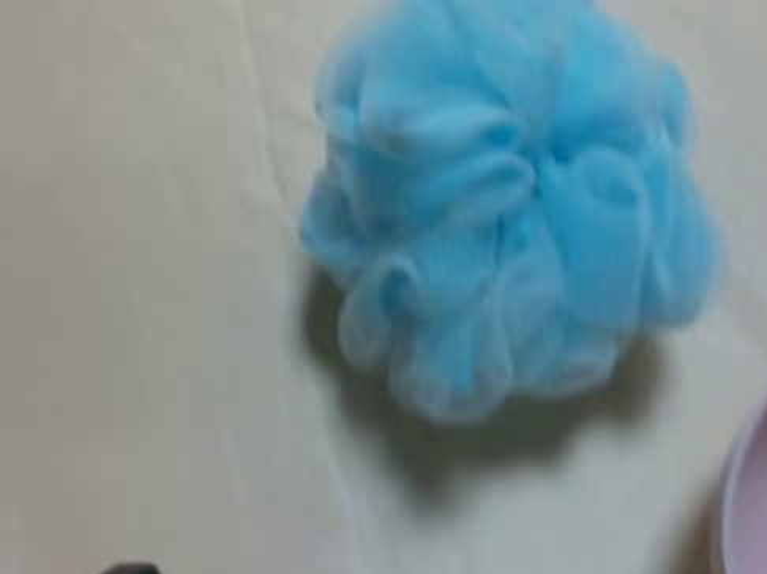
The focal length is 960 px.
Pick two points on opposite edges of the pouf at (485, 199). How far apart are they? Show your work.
Actual size ≈ 12.3 cm
Opposite edges: (301, 235), (687, 161)
Size in the image = √((687 - 301)² + (235 - 161)²) = 393 px
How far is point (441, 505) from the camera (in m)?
0.346
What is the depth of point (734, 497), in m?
0.305
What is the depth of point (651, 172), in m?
0.287
